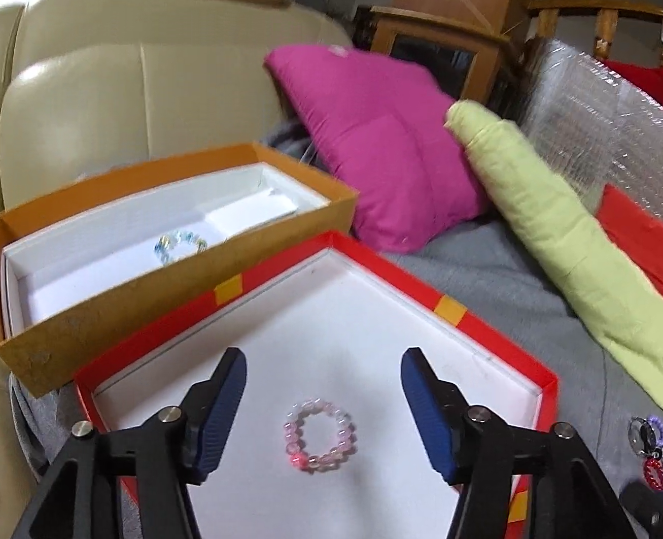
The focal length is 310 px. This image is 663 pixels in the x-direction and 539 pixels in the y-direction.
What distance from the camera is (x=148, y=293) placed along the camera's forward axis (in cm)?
18.3

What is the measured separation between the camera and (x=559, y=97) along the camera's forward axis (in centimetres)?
66.7

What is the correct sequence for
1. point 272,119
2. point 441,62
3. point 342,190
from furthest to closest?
point 441,62 → point 272,119 → point 342,190

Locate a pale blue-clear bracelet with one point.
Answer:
[180,246]

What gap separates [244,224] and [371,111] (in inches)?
9.07

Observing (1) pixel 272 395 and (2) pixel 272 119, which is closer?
(1) pixel 272 395

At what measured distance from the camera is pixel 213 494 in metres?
0.132

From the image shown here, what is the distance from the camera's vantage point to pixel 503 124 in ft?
1.251

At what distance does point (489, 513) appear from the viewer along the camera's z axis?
0.042 m

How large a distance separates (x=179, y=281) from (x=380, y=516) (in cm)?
20.1

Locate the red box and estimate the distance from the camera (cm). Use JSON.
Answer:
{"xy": [492, 336], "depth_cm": 24.3}

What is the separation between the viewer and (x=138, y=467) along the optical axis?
50mm

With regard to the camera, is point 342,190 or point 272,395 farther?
point 342,190

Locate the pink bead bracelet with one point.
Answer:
(320, 436)

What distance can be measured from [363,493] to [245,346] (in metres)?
0.132

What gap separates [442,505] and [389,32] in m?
1.096

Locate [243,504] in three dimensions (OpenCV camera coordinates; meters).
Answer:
(-0.047, 0.130, 0.131)

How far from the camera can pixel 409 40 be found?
75.0cm

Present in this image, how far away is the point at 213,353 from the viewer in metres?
0.208

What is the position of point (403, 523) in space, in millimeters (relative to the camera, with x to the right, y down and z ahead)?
(43, 146, 132)
